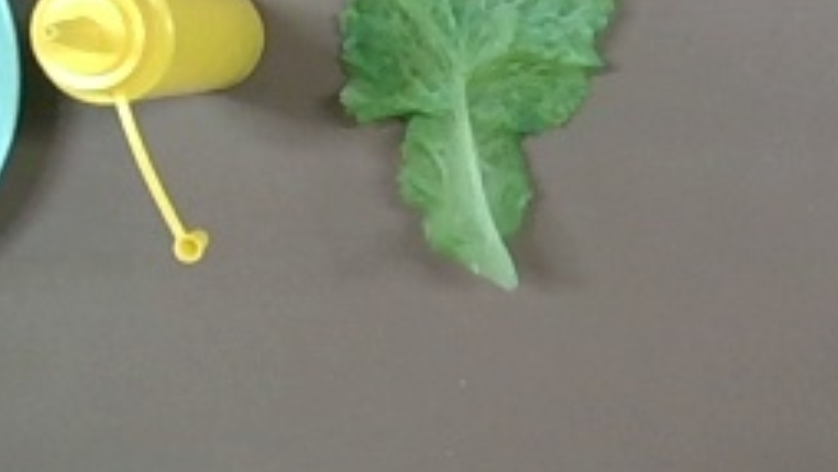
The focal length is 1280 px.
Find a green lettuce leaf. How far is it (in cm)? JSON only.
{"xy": [480, 18], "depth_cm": 54.7}
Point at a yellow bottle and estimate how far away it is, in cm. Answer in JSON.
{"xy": [120, 34], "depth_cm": 41.5}
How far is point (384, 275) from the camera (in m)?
0.578
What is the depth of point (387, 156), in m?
0.572
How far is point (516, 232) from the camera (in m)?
0.576
